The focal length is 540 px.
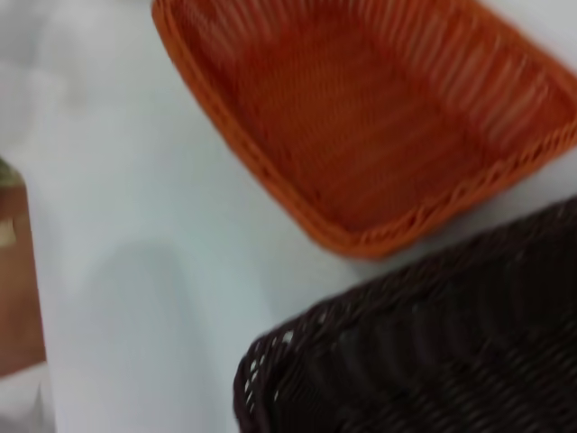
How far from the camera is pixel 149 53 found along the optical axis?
0.525 meters

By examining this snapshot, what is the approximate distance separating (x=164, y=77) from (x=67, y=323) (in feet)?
0.778

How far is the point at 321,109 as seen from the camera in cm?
45.3

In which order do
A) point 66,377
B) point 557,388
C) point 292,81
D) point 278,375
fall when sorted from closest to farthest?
point 278,375 < point 557,388 < point 66,377 < point 292,81

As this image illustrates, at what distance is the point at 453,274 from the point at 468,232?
0.358ft

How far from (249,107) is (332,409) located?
255mm

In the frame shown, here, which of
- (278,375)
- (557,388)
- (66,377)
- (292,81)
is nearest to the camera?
(278,375)

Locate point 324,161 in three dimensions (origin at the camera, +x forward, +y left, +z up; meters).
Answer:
(0.427, -0.023, 0.045)

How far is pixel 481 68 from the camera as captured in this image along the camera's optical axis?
39.6 centimetres

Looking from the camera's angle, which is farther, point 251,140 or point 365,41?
point 365,41

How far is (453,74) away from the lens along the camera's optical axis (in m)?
0.419

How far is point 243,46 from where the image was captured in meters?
0.479

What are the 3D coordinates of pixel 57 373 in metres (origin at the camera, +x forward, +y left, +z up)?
(0.384, 0.165, -0.109)

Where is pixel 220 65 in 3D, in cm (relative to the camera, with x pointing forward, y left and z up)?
(47.3, 6.4, 13.1)

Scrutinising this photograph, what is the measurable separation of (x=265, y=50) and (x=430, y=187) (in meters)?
0.196

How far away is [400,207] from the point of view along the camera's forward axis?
40.2cm

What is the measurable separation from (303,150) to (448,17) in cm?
14.6

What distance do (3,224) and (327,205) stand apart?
123.7 cm

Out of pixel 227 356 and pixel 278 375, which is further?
pixel 227 356

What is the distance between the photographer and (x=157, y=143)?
1.544ft

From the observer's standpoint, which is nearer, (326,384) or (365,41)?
(326,384)

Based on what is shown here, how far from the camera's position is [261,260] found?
0.405 m

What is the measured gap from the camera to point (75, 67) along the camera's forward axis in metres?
0.529
